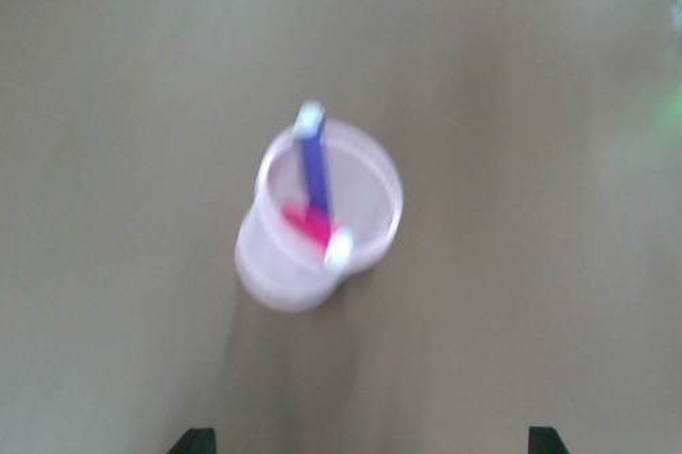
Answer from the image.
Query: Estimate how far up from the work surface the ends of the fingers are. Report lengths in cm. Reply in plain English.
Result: I'd estimate 20.6 cm.
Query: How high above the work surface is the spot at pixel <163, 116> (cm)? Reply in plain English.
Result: Its height is 0.0 cm.
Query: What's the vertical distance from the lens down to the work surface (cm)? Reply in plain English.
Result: The camera is at 36.9 cm.
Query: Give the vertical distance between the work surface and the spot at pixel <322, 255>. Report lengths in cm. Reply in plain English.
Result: Its height is 8.8 cm.
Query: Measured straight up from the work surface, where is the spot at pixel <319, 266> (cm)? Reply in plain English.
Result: Its height is 8.4 cm.
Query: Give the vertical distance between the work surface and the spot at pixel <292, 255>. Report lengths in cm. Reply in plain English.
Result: Its height is 8.3 cm.
